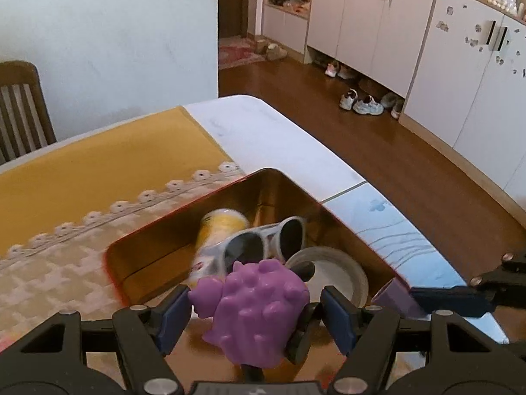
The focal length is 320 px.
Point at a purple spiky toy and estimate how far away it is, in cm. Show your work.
Location: (255, 306)
Opposite edges: (218, 347), (285, 267)
Size in the image = √((285 − 218)² + (347 − 267)²) = 104 px
Actual size ≈ 4.5 cm
Distance from the camera = focal length × actual size / size in the image = 320 × 4.5 / 104 = 13.8 cm
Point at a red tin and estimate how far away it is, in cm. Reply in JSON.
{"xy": [156, 248], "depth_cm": 27.7}
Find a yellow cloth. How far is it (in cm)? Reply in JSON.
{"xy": [65, 181], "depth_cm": 36.5}
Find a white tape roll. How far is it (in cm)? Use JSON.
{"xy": [339, 276], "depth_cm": 26.9}
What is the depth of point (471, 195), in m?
1.489
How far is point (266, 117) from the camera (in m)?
0.485
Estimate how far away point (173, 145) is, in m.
0.422
